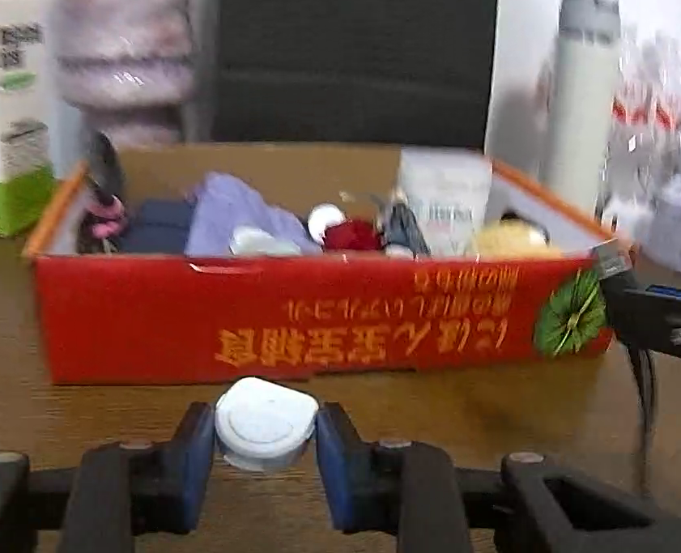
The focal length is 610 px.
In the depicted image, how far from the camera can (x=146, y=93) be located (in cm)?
48.7

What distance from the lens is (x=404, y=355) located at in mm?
312

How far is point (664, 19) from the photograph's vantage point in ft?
2.058

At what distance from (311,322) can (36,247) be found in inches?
5.31

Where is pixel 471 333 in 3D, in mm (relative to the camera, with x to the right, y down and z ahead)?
(70, 30, 315)

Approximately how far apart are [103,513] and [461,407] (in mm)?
243

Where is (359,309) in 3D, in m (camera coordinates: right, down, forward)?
(0.009, 0.016, 0.291)

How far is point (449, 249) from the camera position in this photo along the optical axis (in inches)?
16.96

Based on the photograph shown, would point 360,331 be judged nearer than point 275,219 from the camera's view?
Yes

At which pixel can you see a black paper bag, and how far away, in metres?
(356,3), 0.492 metres

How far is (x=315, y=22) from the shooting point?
1.622ft

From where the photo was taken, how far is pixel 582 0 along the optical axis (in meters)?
0.482

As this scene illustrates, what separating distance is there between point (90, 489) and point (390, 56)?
495 mm

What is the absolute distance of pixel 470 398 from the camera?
11.89 inches

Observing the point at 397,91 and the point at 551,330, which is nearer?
the point at 551,330

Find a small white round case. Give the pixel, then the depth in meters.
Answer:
(265,430), 0.135 meters

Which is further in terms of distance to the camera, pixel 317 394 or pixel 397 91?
pixel 397 91

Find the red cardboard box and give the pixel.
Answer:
(324, 327)

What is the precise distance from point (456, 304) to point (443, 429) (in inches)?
2.51

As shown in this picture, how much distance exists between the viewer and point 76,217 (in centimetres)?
34.0
